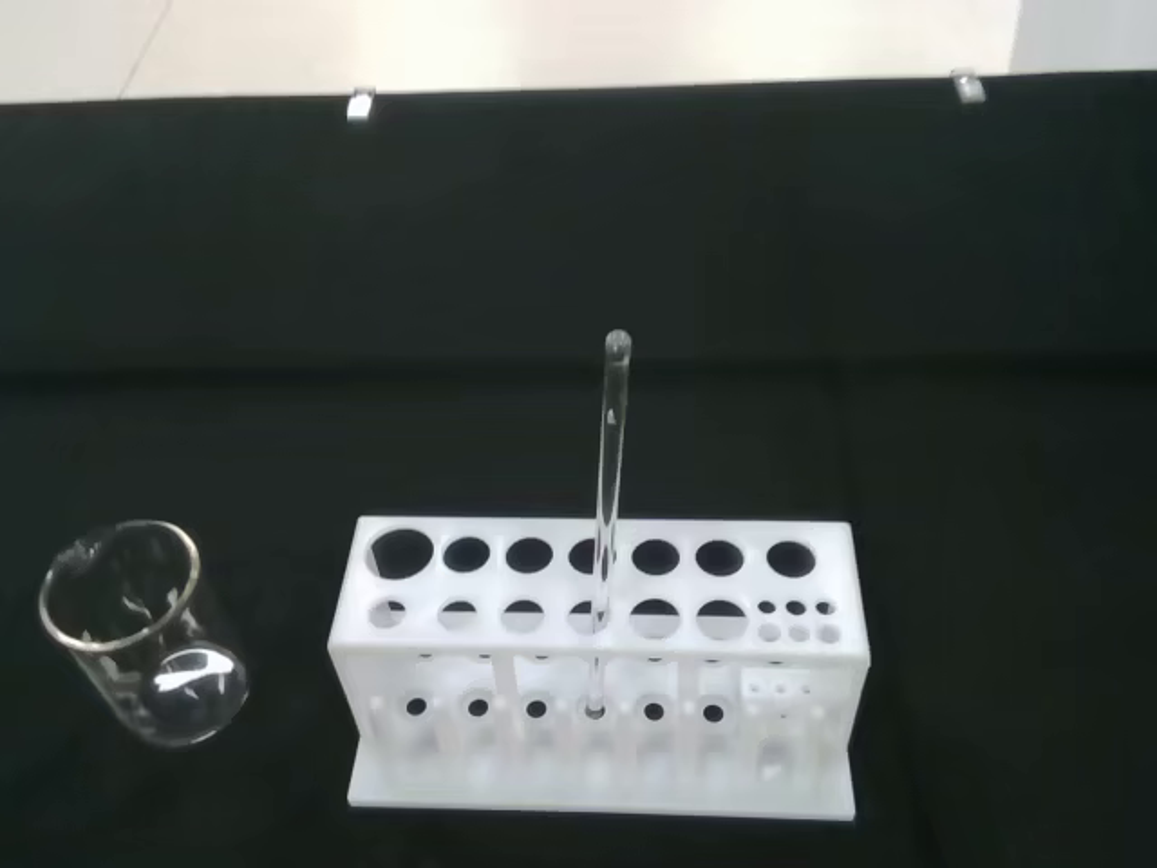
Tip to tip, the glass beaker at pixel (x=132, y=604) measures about 0.112 meters.
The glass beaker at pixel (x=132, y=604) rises 0.095 meters from the table.
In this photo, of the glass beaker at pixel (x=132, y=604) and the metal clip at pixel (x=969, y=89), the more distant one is the metal clip.
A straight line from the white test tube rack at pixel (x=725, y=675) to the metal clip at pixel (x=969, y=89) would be 0.601 meters long.
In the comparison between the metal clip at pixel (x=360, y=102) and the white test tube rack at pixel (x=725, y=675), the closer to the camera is the white test tube rack.
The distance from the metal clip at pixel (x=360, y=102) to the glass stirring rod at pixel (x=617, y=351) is 0.653 meters.
